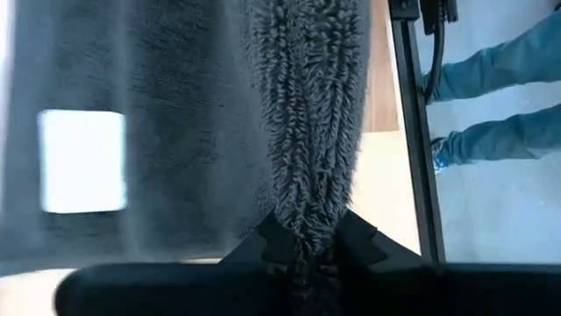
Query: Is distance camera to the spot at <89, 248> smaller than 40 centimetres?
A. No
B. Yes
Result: B. Yes
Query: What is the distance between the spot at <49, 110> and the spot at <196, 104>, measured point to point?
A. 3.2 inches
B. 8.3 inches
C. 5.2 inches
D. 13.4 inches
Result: A. 3.2 inches
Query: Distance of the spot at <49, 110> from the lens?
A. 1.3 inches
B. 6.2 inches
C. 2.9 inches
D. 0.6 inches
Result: B. 6.2 inches
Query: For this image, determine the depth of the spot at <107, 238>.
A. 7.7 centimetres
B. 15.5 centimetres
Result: B. 15.5 centimetres
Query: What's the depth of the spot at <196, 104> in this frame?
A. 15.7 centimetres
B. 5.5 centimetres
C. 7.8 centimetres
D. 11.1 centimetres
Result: A. 15.7 centimetres
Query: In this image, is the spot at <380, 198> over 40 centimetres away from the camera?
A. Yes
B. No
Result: B. No
